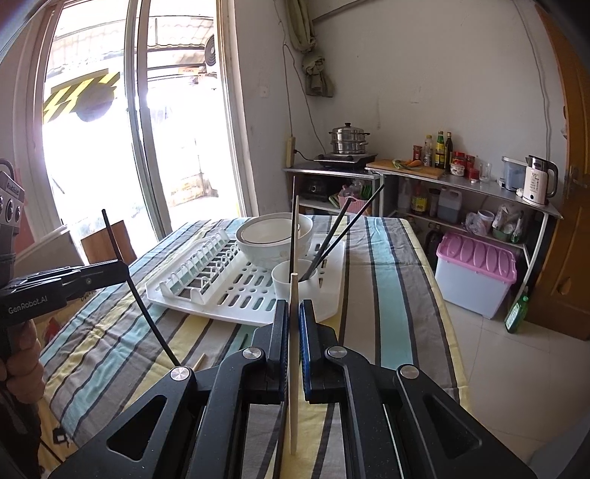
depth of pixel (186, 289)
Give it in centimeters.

42.1

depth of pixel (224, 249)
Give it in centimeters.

56.0

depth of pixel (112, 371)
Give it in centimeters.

23.2

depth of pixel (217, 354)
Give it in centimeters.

28.2

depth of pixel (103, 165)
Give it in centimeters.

91.3

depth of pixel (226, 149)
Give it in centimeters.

153.3

